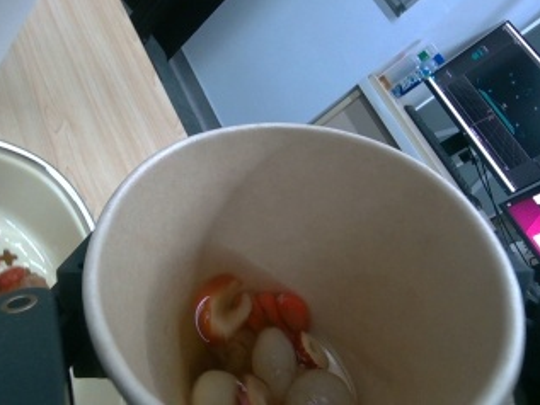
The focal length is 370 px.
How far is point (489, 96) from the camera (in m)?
1.471
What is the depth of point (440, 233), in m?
0.082
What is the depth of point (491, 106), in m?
1.471
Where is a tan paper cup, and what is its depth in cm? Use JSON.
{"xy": [297, 206], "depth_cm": 10.8}
